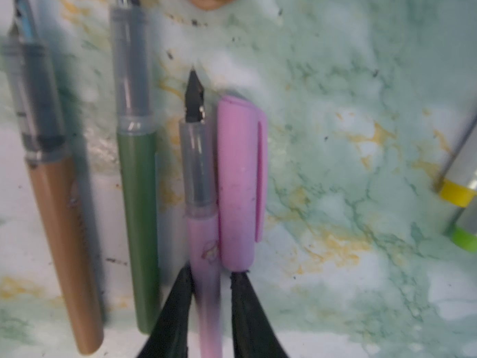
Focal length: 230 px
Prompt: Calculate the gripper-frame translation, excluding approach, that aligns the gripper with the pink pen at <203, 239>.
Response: The sideways and vertical offset from the gripper's axis to the pink pen at <203, 239> is 1 millimeter to the left and 25 millimeters up.

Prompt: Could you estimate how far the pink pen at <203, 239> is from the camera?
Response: The distance from the camera to the pink pen at <203, 239> comes out to 80 millimeters.

